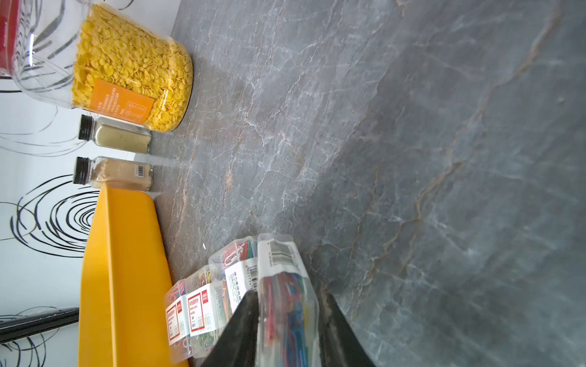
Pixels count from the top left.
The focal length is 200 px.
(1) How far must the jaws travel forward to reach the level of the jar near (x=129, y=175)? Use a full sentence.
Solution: Moving straight along its axis, the tool tip reaches the level of the jar near (x=129, y=175) after 10.7 inches.
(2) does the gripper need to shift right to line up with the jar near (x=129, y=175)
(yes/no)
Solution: No
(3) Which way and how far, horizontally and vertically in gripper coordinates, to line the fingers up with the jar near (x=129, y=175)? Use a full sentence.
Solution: To line the gripper up with the jar near (x=129, y=175) in its own frame, it should move 11.3 inches to the left and 2.5 inches down.
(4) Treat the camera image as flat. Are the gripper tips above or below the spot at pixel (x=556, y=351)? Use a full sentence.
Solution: The gripper tips appear above the spot at pixel (x=556, y=351) in the camera image.
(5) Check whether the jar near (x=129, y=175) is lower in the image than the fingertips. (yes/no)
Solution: No.
